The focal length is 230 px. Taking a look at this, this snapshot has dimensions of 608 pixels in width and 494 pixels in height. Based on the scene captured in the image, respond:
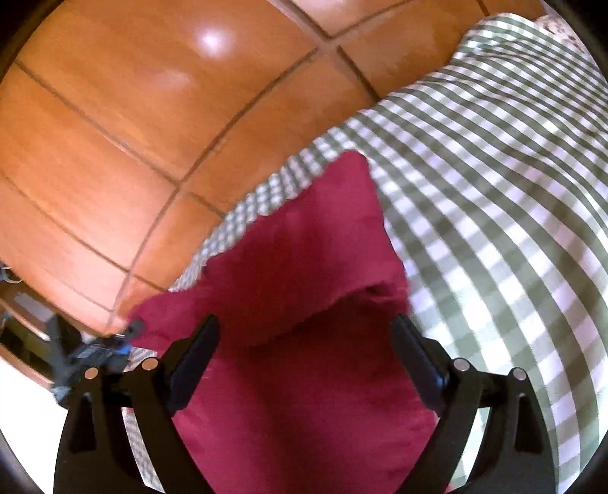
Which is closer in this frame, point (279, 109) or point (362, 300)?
point (362, 300)

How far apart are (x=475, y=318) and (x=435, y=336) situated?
0.095ft

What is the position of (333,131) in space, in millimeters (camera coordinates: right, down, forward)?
(47, -189, 319)

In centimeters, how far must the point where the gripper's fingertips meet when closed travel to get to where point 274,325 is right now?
9.2

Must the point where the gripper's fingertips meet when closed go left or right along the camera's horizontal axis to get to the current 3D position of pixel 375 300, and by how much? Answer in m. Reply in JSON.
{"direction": "right", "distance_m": 0.053}

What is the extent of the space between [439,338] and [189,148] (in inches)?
18.04

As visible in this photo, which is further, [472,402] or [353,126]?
[353,126]

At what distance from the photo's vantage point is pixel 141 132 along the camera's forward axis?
0.317 meters

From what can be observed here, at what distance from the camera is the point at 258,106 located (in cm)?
33.5

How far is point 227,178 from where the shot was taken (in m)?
0.430

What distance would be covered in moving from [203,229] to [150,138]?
24.4cm

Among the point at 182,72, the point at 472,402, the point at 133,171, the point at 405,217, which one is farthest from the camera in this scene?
the point at 133,171

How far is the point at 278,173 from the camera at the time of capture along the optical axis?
0.407 m

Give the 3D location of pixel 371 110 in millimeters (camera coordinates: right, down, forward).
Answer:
(99, -209, 280)

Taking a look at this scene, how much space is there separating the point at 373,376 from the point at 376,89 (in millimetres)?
432

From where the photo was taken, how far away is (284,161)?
0.421 m

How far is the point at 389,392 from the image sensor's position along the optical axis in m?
0.132

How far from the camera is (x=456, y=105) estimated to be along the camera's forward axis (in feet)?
0.650

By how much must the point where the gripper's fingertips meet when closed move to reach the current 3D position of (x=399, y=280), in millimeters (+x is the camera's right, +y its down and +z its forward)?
(69, -20, 30)

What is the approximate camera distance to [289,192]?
0.355m

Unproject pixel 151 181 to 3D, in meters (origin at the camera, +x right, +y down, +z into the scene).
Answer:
(-0.314, -0.156, 0.400)

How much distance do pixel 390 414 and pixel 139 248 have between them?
2.135 feet

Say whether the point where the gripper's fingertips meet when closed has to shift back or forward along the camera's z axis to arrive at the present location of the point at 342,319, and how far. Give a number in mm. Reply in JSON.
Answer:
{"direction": "forward", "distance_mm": 49}

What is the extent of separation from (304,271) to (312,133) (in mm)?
293

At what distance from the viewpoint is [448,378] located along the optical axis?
64 millimetres

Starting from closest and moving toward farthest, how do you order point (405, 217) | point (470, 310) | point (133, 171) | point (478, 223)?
point (470, 310) → point (478, 223) → point (405, 217) → point (133, 171)
